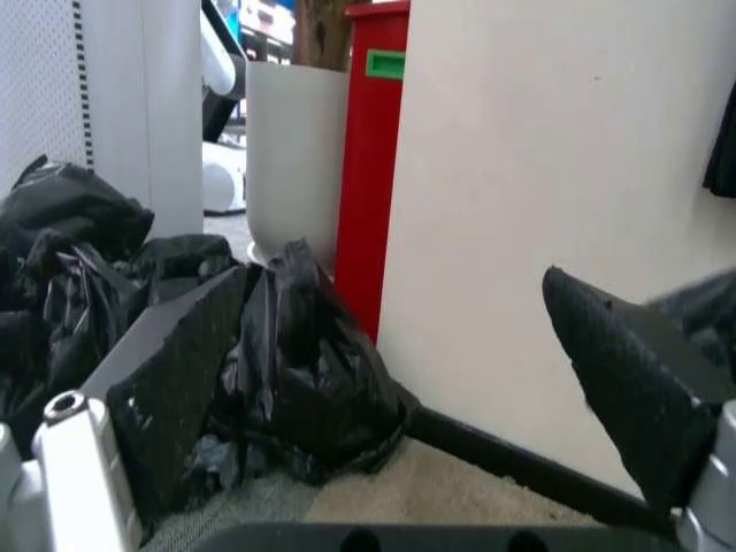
### Find the distance between pixel (376, 205) and the camera. (Unit: centimetres) A rough figure will do.
Depth: 78 centimeters.

### Give me the depth of pixel (115, 25). (Unit: centimetres) A rough figure will do.
Estimated at 76 centimeters.

### Taking 120 centimeters as the threshold, is pixel (44, 104) beyond it from the camera? Yes or no?
no

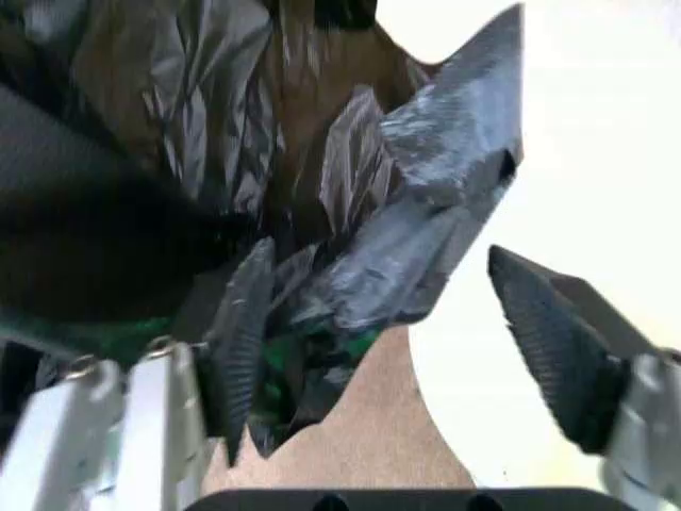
### Find the distance between pixel (431, 457) and the camera. (Unit: centimetres) A rough figure will do.
Depth: 48 centimeters.

### Give me the depth of pixel (671, 286). (Unit: centimetres) A rough figure will do.
Estimated at 29 centimeters.

### Taking 70 centimeters as the threshold, is pixel (641, 249) beyond it from the camera? Yes or no?
no

